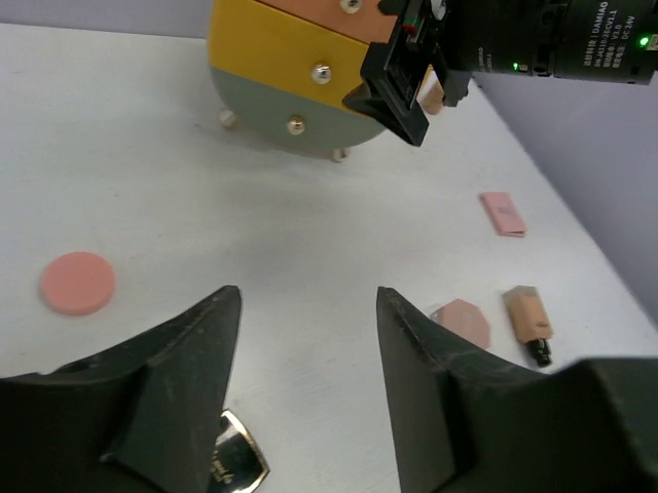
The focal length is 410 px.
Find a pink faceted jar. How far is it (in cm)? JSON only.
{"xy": [463, 320], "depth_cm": 45.7}
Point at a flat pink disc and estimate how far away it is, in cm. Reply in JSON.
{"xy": [77, 282], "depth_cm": 34.2}
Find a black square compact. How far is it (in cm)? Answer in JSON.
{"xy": [234, 459], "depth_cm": 31.5}
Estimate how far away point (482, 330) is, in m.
0.461
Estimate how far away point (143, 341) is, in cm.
9.3
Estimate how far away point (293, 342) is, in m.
0.401
